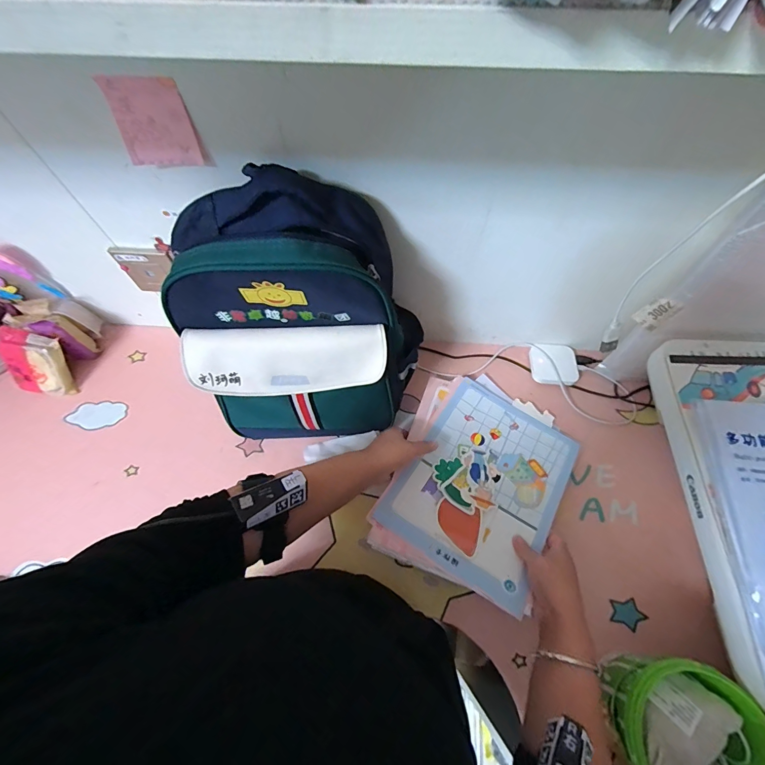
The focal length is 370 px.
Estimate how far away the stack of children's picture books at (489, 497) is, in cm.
54.0
